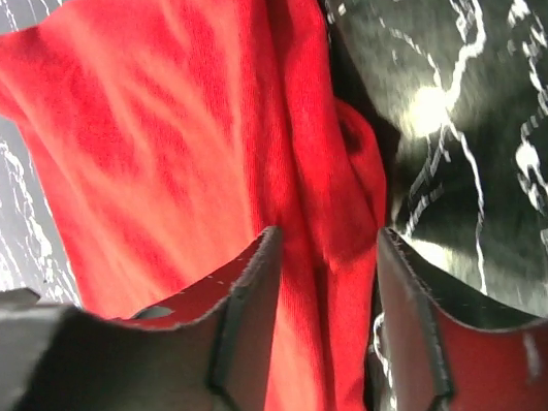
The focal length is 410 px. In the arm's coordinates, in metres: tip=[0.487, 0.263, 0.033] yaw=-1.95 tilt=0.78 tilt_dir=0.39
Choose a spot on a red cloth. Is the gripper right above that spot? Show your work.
Red cloth: at (171, 103)
Going straight down, the gripper lands at: (328, 237)
Offset right in the picture: about -0.067 m
Offset up in the picture: about 0.046 m
Picture right, in the arm's axes = (cos(yaw), sin(yaw)) = (cos(-1.95), sin(-1.95)) = (-0.370, -0.929)
Picture up, in the arm's axes = (-sin(yaw), cos(yaw)) = (0.929, -0.370)
Move = offset right * picture right + offset up * picture up = -0.067 * (-0.370, -0.929) + 0.046 * (0.929, -0.370) = (0.068, 0.045) m
New position = tip + move = (0.487, 0.263) + (0.068, 0.045) = (0.555, 0.308) m
Distance to move = sqrt(0.068^2 + 0.045^2) = 0.082 m
Lined up (within 0.02 m)? 0.082 >= 0.02, so no
